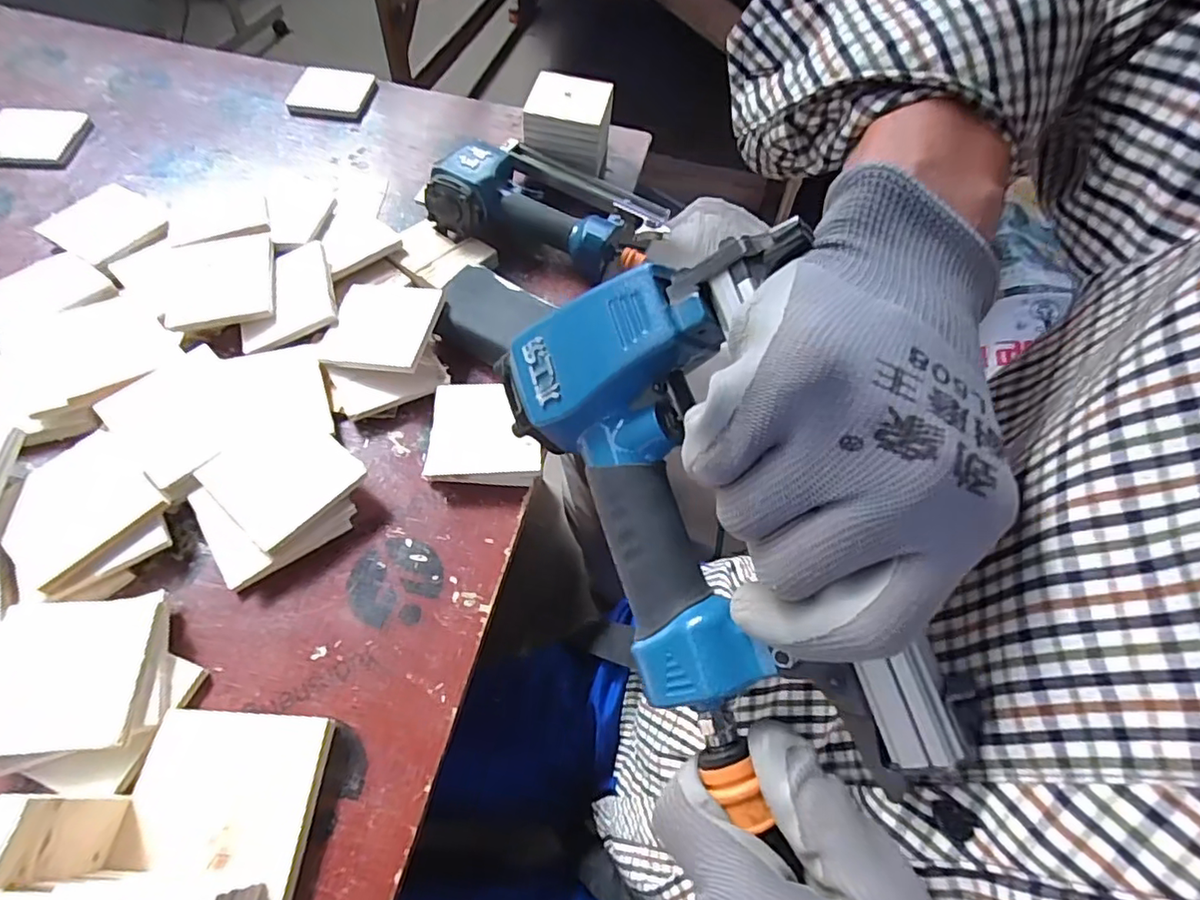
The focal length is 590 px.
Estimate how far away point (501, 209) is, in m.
0.59
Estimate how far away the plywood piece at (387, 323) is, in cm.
53.4
